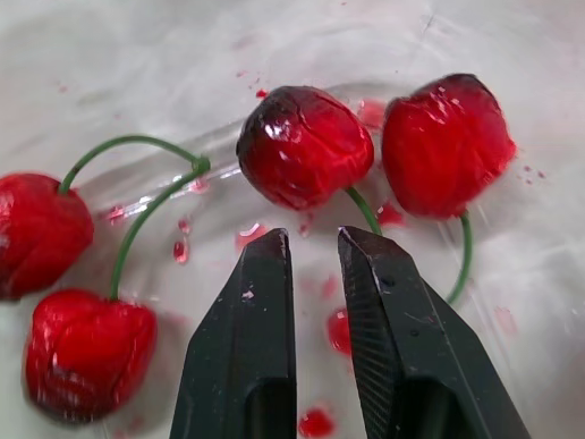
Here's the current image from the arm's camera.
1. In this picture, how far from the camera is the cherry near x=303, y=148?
Roughly 10.0 cm
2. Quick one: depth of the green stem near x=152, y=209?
Roughly 12.0 cm
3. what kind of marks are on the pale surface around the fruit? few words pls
red spots and smears
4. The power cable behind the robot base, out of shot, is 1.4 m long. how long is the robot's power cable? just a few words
1.4 m long
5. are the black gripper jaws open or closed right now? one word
open
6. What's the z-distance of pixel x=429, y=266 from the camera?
Roughly 11.5 cm
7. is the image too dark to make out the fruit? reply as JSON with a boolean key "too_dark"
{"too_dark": false}
